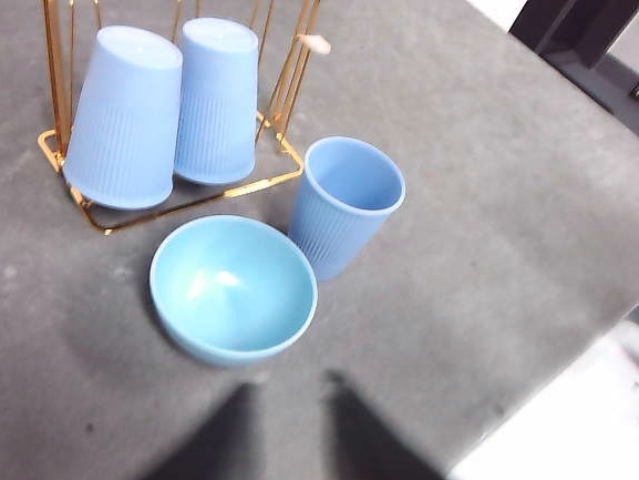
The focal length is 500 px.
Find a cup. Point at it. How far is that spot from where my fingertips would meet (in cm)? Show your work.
Where the fingertips would meet: pixel (296, 387), depth ≈ 12.3 cm
Cup: pixel (119, 165), depth ≈ 36.2 cm
Ahead = object depth - fingertip depth = 36.2 - 12.3 = 23.9 cm
Right of the fingertips ≈ -12.6 cm
Down from the fingertips ≈ -10.2 cm
Total distance = √(ahead² + right² + down²) = √(23.9² + (-12.6)² + (-10.2)²) = 28.9 cm
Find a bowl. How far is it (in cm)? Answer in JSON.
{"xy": [232, 283], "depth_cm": 41.0}
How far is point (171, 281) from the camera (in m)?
0.37
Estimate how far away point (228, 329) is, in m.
0.39
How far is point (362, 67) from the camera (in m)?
0.71
